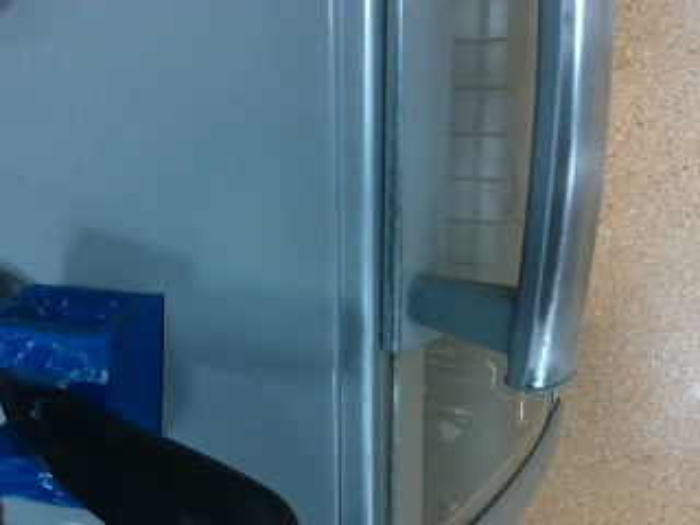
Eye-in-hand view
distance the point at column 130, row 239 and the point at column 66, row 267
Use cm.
Somewhere around 2.8 centimeters.

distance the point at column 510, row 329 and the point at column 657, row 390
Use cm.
Somewhere around 27.7 centimeters.

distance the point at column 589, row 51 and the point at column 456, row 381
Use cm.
Somewhere around 18.3 centimeters.

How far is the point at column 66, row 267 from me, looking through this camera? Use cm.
Somewhere near 21.5 centimeters.

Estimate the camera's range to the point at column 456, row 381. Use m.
The camera is 0.298 meters from the point at column 456, row 381.

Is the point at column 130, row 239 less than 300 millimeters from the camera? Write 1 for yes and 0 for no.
1

